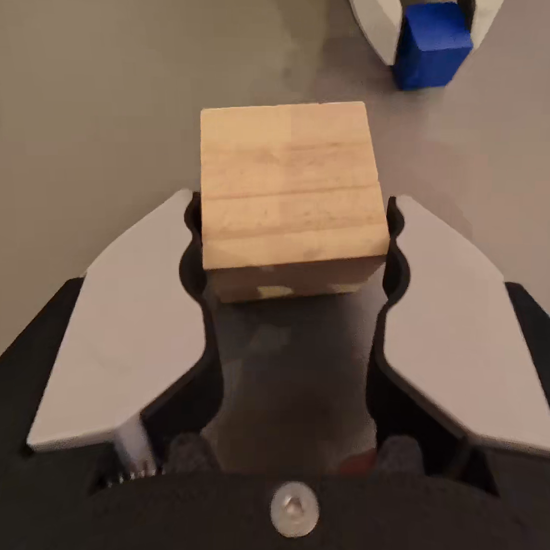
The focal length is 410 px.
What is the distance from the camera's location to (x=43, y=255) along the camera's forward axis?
0.164 m

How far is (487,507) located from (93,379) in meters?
0.061

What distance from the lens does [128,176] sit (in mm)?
170

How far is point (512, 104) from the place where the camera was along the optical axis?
17.6cm

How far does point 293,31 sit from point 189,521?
0.200 meters

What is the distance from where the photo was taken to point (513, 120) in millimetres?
175

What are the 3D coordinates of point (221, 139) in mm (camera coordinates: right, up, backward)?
(-16, 41, -117)

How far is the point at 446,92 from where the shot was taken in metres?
0.178

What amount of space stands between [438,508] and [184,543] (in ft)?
0.100

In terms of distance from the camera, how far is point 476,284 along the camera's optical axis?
9.0cm

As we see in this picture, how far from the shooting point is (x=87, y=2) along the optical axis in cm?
19.0

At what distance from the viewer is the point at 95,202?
16.8 cm

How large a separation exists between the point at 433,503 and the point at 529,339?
0.040 m

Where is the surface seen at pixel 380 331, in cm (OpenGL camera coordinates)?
(2.1, -1.0, -8.2)

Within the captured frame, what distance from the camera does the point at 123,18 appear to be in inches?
7.40

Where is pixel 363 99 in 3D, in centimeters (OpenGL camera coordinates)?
(4.1, 8.3, -17.8)
